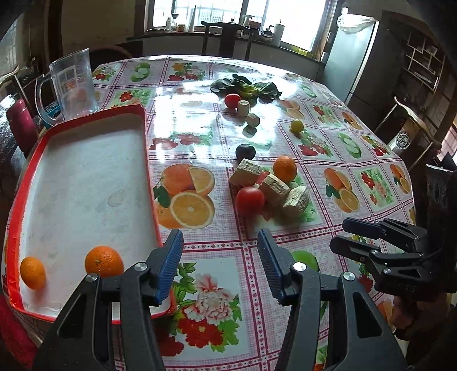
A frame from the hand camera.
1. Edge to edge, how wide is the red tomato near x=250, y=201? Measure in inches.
Around 1.2 inches
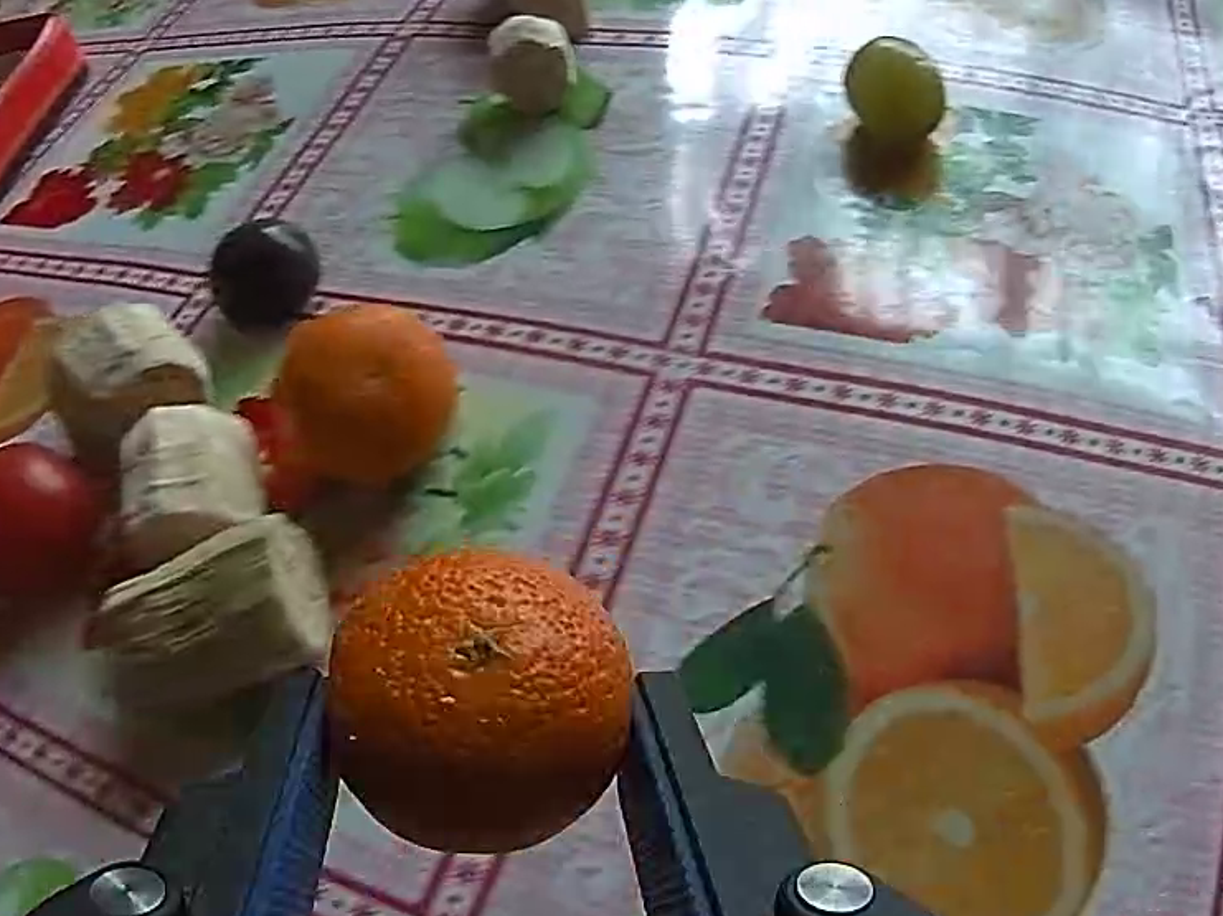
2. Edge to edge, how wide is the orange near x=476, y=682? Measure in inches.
Around 1.3 inches
